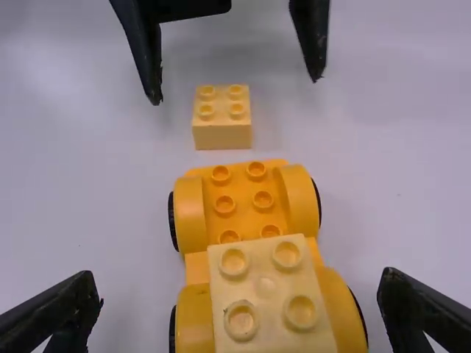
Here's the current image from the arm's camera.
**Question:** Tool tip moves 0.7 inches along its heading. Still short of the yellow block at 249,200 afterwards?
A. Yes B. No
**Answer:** A.

